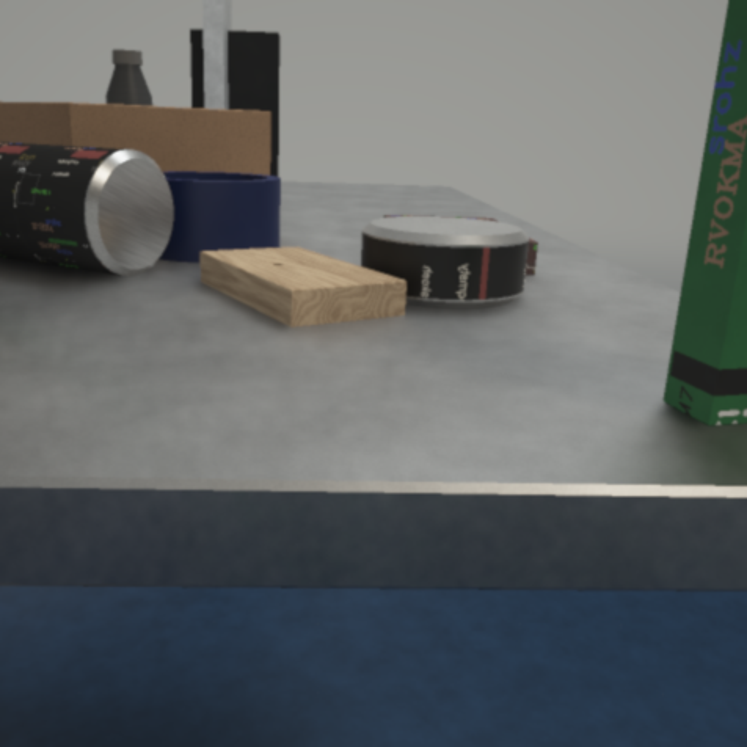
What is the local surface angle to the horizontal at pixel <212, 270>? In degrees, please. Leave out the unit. 90
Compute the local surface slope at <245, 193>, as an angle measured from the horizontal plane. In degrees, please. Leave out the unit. 90
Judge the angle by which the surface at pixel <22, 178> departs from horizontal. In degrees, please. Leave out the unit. 59
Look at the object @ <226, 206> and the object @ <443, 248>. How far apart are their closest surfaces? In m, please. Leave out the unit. 0.089
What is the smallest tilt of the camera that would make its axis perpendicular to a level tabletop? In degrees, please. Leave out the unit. 73
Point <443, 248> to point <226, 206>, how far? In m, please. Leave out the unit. 0.160
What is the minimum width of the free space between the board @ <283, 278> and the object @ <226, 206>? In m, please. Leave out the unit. 0.050
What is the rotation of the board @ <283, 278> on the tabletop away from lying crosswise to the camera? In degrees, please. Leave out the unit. 58
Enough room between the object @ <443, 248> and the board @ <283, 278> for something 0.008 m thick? no
